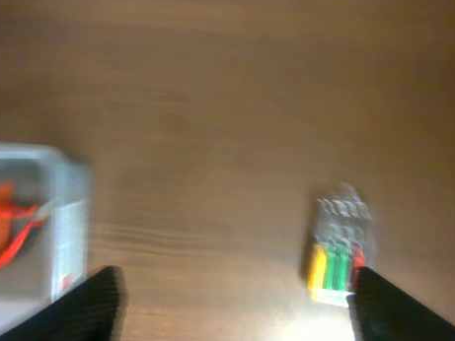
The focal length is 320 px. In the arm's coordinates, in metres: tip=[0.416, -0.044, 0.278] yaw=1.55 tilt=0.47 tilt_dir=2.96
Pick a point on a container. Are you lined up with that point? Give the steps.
Container: at (4, 295)
Where the gripper would land: (216, 202)
Gap right in the image ≈ -0.242 m
Gap up in the image ≈ -0.108 m
Image right, in the arm's axes = (cos(yaw), sin(yaw)) = (cos(1.55), sin(1.55)) = (0.021, 1.000)
Image up, in the arm's axes = (-sin(yaw), cos(yaw)) = (-1.000, 0.021)
Move = gap right · image right + gap up · image up = -0.242 · (0.021, 1.000) + (-0.108) · (-1.000, 0.021) = (0.103, -0.244) m
Goal = tip + move = (0.416, -0.044) + (0.103, -0.244) = (0.519, -0.288) m
Distance to move = √(0.103² + (-0.244)²) = 0.265 m
Lined up (within 0.02 m)? 0.265 ≥ 0.02, so no
